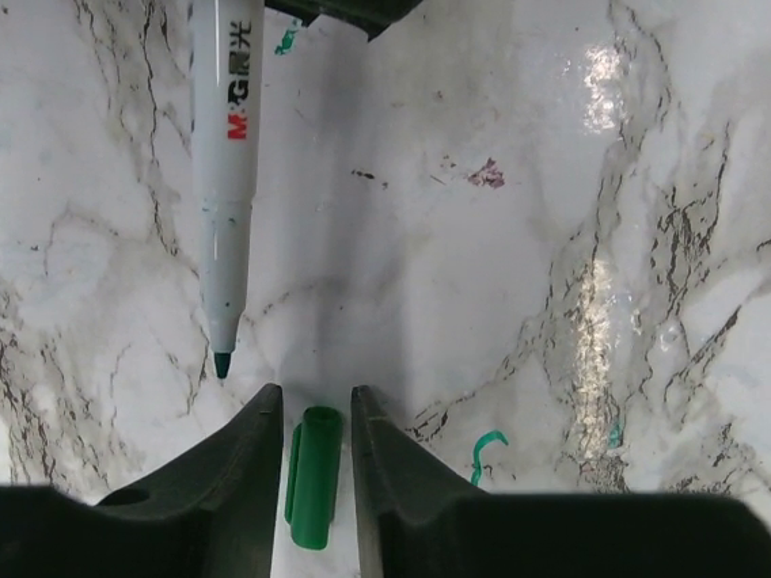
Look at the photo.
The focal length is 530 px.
(1) Reading the image line by line, starting at the top like a page of text, which of the green cap at (314, 467) or the marker at (226, 27) comes later?
Solution: the green cap
(2) Once the photo is flipped left to right, which side of the frame holds the marker at (226, 27), left or right?
Solution: right
